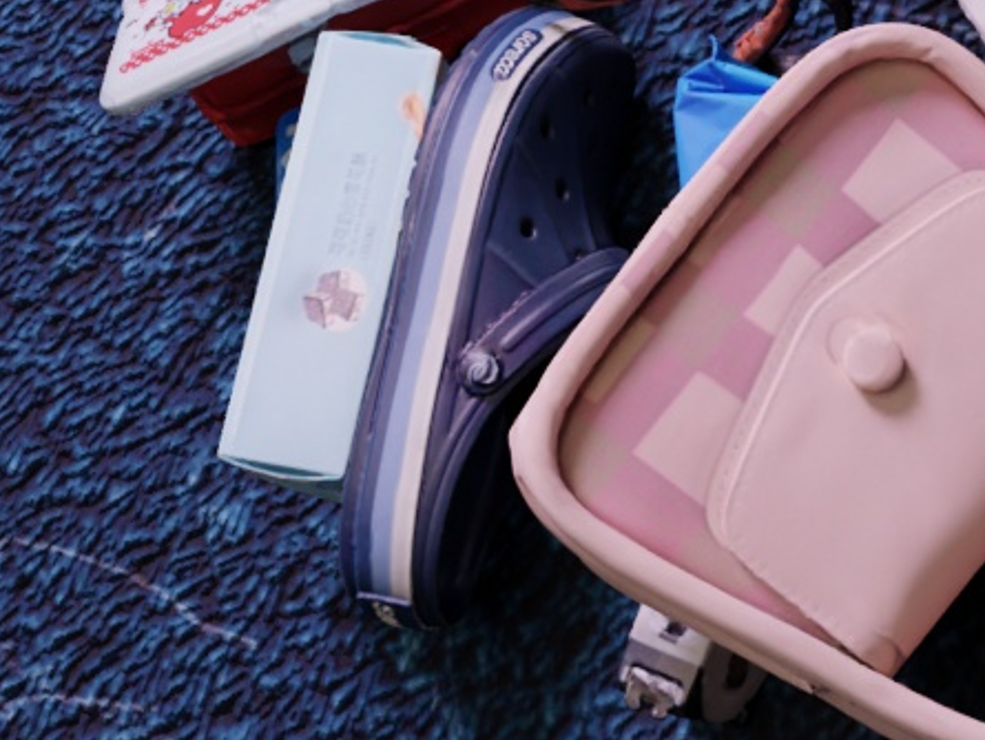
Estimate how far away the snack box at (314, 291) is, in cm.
79.3
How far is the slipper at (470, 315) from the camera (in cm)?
77.6
